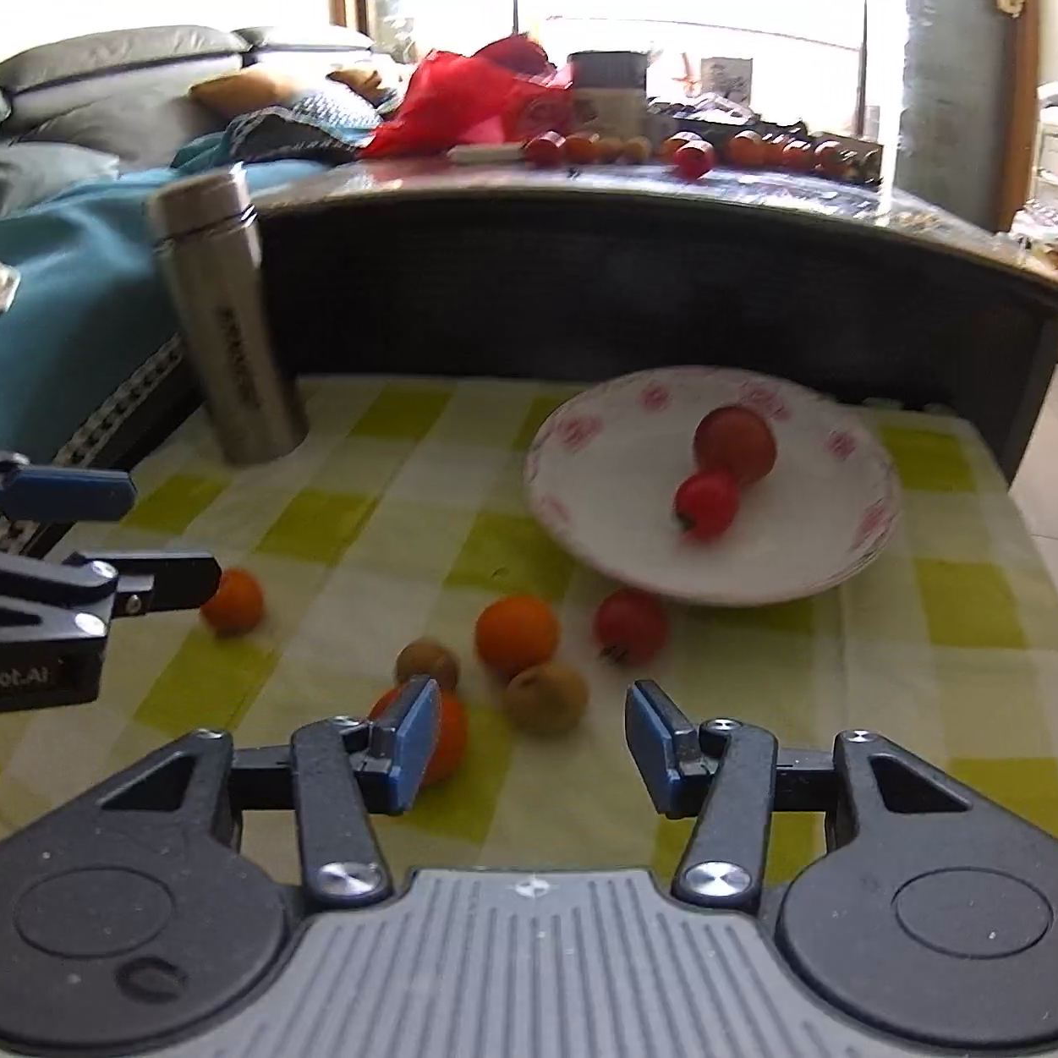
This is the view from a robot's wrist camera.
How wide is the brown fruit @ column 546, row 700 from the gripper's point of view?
3.0 centimeters, roughly.
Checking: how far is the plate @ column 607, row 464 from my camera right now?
32.4 centimeters, roughly.
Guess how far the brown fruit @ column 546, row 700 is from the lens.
About 21.5 centimeters.
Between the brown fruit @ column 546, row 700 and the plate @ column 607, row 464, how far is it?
Best guess: 14.9 centimeters.
